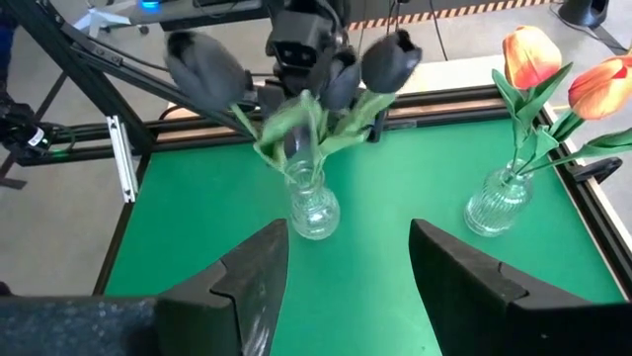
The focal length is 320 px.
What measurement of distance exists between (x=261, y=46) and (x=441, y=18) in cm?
131.2

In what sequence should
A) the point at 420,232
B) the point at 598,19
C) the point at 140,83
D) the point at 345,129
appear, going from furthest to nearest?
the point at 598,19 → the point at 140,83 → the point at 345,129 → the point at 420,232

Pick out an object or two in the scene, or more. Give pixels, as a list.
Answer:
- dark tulips [341,83]

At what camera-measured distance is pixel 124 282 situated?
1.591 ft

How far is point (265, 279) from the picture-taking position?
7.6 centimetres

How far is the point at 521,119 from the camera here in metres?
0.289

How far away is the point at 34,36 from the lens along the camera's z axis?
0.419 m

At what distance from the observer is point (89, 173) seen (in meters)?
1.761

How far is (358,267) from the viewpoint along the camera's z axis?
459 mm

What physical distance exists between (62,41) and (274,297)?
52.3 centimetres

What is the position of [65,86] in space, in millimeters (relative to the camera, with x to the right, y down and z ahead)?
(-1836, -666, 2278)

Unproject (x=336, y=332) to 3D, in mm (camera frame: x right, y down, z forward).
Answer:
(21, 199, 414)

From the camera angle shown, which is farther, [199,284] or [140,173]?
[140,173]

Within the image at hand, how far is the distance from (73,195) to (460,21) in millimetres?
2661

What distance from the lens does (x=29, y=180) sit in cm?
178.4

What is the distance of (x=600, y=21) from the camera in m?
2.019

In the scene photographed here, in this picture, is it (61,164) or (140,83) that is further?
(61,164)

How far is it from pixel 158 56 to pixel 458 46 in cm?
209.2
